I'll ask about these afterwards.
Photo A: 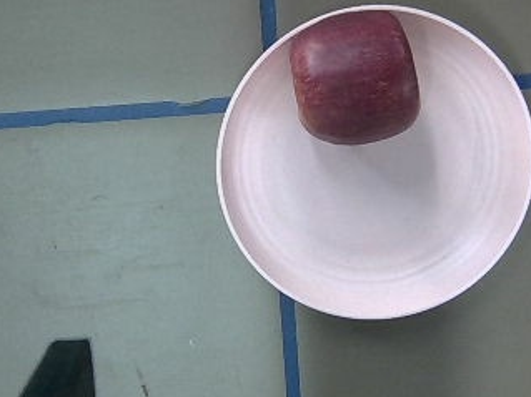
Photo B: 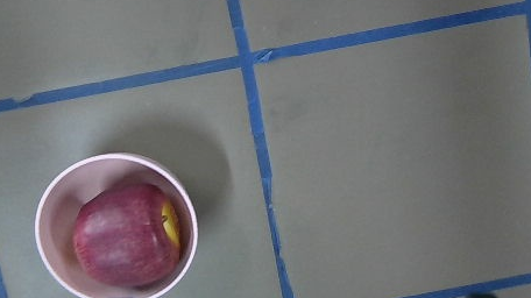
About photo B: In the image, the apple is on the left.
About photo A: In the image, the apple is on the right.
